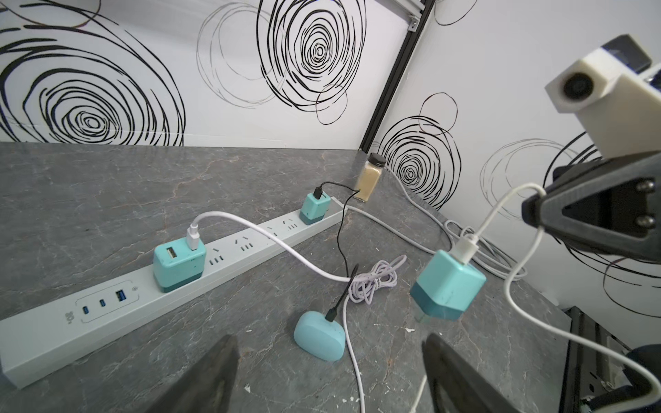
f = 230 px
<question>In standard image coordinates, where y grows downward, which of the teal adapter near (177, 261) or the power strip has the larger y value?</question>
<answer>The power strip.</answer>
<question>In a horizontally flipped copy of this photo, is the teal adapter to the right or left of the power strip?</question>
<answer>Left.</answer>
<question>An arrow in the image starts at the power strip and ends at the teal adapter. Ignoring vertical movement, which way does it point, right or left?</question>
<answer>Right.</answer>
